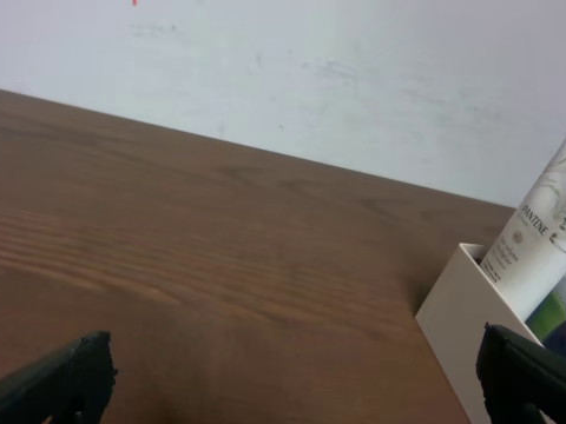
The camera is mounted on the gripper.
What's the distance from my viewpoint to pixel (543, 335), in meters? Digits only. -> 0.279
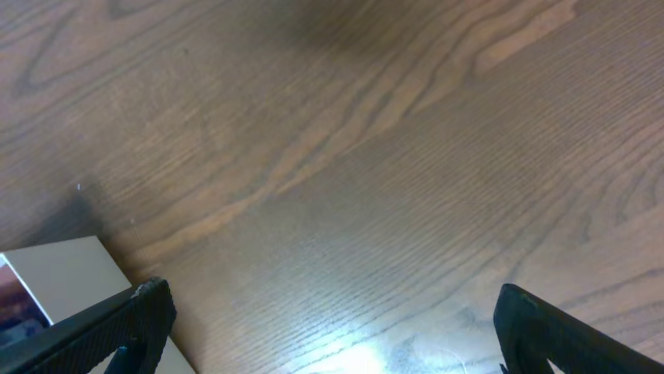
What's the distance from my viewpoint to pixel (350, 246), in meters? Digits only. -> 0.325
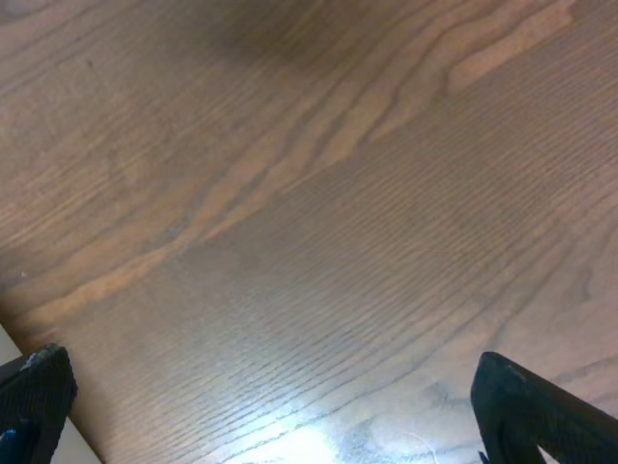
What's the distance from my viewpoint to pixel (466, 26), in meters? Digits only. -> 0.326
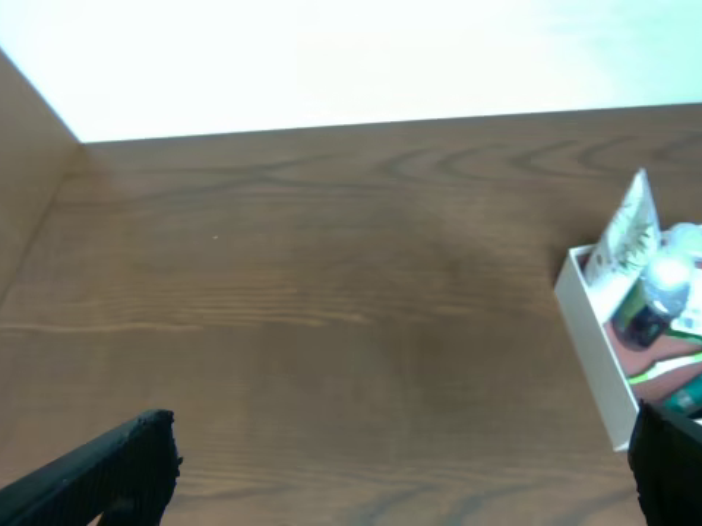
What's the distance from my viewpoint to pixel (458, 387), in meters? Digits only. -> 0.514
